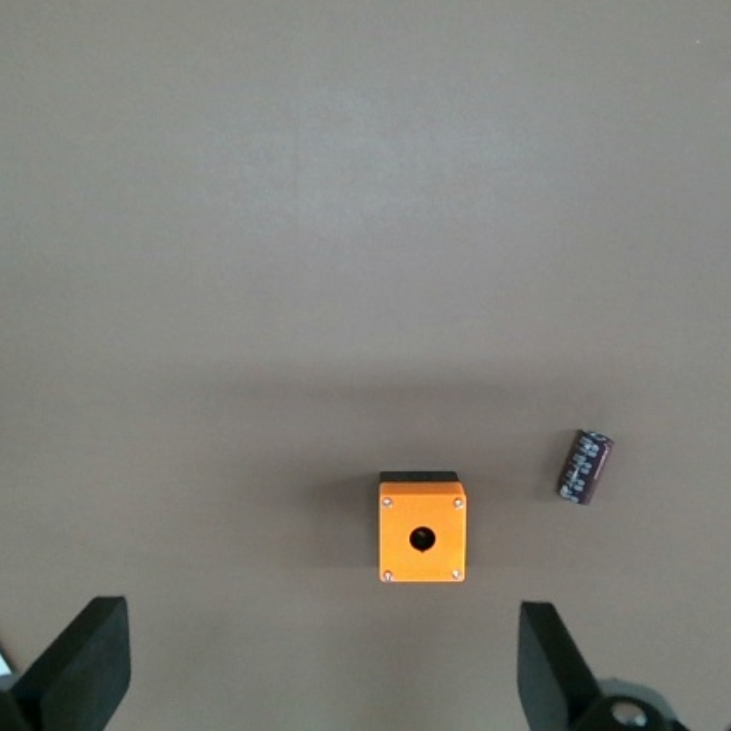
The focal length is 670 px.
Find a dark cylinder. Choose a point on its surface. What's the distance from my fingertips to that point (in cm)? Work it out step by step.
Where the fingertips would meet: at (330, 618), depth ≈ 16.4 cm
Dark cylinder: at (585, 466), depth ≈ 58.7 cm
Forward = object depth - fingertip depth = 58.7 - 16.4 = 42.3 cm
Right of the fingertips ≈ 19.7 cm
Down from the fingertips ≈ 2.1 cm
Distance = √(forward² + right² + down²) = √(42.3² + 19.7² + 2.1²) = 46.7 cm
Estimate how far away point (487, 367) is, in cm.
59.2
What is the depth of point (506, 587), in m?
0.63
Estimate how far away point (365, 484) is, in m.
0.61
